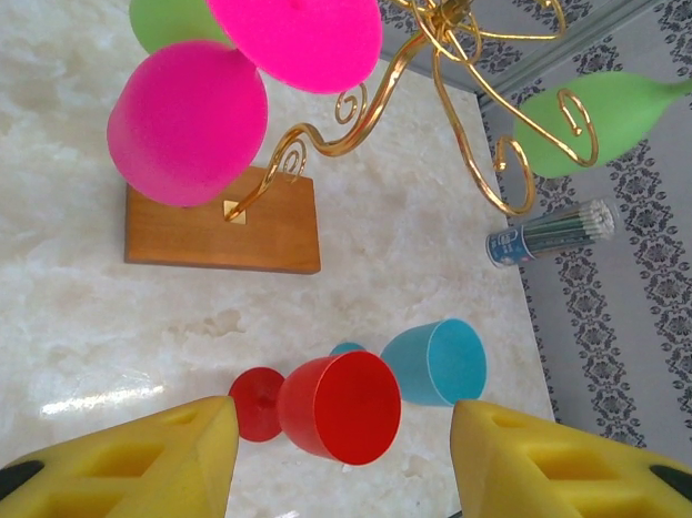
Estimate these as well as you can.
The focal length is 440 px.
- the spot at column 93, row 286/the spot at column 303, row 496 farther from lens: spot at column 303, row 496
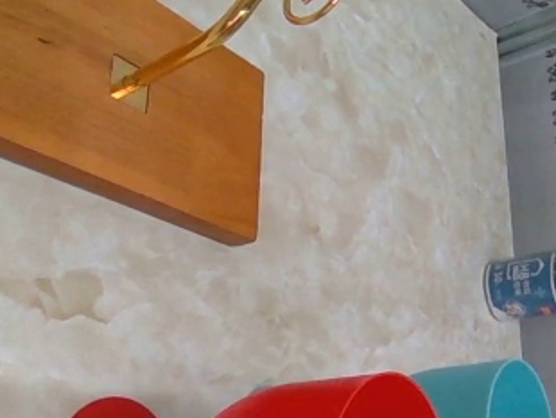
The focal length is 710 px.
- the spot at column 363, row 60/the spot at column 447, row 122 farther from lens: spot at column 447, row 122
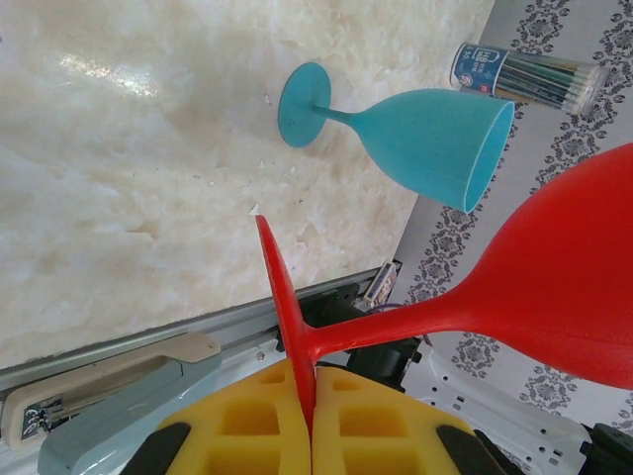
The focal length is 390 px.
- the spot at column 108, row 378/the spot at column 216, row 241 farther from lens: spot at column 216, row 241
